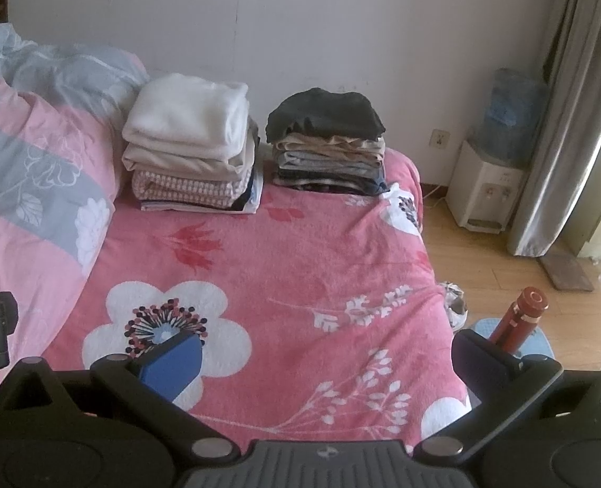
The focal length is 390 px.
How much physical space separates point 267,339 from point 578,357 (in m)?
1.29

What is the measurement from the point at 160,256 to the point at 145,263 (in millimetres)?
32

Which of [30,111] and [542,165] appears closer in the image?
[30,111]

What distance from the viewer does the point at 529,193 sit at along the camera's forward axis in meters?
1.48

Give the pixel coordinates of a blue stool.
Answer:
[537,342]

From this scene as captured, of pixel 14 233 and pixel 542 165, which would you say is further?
pixel 542 165

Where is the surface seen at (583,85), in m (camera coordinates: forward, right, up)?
(1.130, 1.072, 0.615)

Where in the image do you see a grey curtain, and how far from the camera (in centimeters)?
(583, 89), 113.9 centimeters

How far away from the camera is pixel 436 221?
1.77 metres

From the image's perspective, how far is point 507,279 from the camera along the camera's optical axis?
1492 mm

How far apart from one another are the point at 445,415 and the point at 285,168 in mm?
598

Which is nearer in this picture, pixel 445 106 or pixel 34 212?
pixel 34 212

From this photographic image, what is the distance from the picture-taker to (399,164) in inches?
40.92

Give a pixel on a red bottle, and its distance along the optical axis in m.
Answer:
(521, 316), 0.749 m

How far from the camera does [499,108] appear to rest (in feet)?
4.72

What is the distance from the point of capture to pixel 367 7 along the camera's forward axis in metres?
1.36

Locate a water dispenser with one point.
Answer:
[490, 189]

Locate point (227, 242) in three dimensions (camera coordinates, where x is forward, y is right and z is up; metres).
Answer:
(0.746, -0.140, 0.003)

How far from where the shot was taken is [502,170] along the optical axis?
5.018 feet

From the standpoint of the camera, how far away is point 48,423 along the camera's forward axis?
5.6 cm

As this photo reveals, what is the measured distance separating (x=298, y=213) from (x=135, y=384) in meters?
0.76
